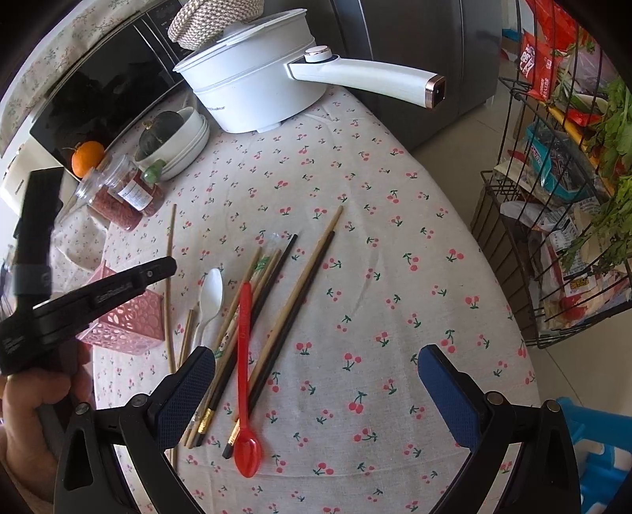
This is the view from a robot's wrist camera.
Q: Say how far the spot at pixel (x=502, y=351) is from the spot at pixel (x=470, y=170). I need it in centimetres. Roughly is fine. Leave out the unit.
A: 63
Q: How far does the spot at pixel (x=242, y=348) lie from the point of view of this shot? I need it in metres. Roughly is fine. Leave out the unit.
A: 0.21
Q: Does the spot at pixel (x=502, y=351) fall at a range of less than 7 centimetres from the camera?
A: no
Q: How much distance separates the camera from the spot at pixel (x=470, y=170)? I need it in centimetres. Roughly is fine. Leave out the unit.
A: 56
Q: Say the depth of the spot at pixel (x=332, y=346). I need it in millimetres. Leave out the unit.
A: 197
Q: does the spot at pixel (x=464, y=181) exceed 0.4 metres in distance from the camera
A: yes
